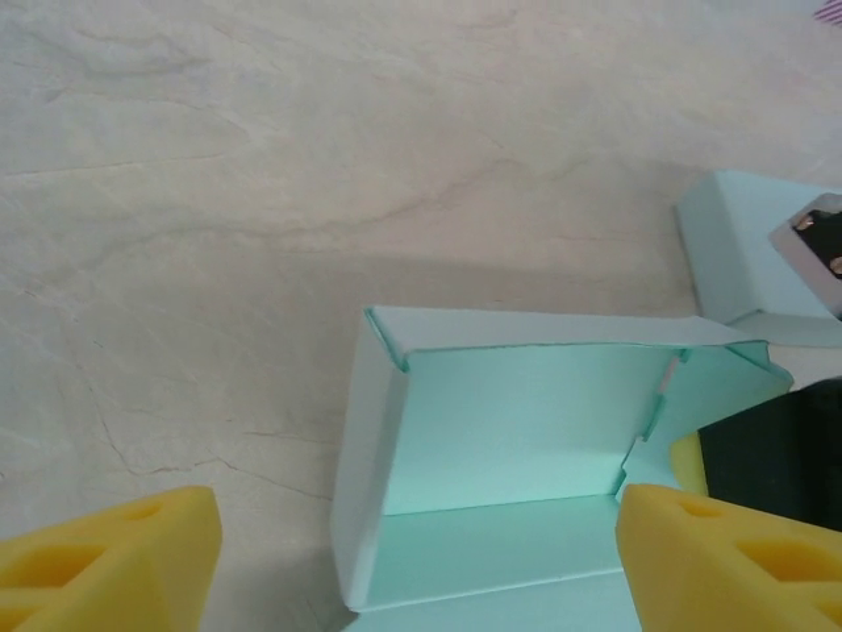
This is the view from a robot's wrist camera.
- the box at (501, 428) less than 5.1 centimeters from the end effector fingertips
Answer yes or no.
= no
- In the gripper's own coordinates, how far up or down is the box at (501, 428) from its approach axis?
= 6.1 centimeters down
